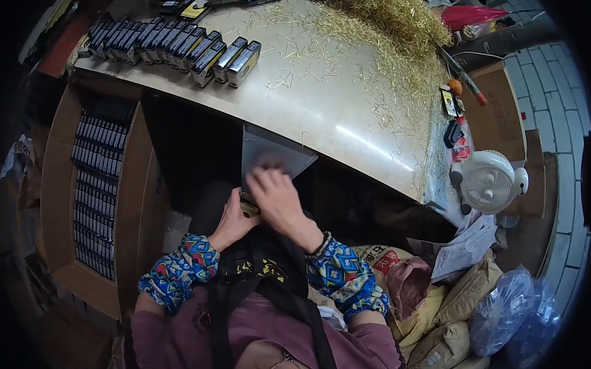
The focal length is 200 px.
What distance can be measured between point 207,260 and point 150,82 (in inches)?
13.90

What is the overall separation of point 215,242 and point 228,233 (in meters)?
0.033

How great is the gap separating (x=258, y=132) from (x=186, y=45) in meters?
0.208

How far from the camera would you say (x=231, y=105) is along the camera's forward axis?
1.019 ft

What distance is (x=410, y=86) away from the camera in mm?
429

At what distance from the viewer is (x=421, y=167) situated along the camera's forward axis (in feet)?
1.464

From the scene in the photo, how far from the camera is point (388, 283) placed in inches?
23.75

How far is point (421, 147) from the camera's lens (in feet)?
1.468

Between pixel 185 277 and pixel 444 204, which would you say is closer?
pixel 185 277

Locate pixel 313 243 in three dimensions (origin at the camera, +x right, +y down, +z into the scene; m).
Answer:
(0.033, 0.107, 0.352)

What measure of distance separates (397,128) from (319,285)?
1.301ft

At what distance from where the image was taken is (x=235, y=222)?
38.1cm

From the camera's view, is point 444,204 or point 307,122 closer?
point 307,122

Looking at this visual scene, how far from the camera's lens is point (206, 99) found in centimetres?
29.6

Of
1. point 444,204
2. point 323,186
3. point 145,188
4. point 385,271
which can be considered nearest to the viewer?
point 145,188

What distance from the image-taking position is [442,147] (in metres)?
0.489

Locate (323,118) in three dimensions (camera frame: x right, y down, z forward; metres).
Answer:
(0.053, -0.125, 0.362)

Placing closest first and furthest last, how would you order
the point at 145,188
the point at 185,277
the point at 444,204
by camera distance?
the point at 185,277 → the point at 145,188 → the point at 444,204

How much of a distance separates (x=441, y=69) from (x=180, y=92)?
2.644 ft

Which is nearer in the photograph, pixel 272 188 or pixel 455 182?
pixel 272 188

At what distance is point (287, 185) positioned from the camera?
1.217ft

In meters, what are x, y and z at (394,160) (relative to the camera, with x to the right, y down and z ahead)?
(0.228, -0.054, 0.417)

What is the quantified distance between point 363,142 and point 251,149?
0.226m
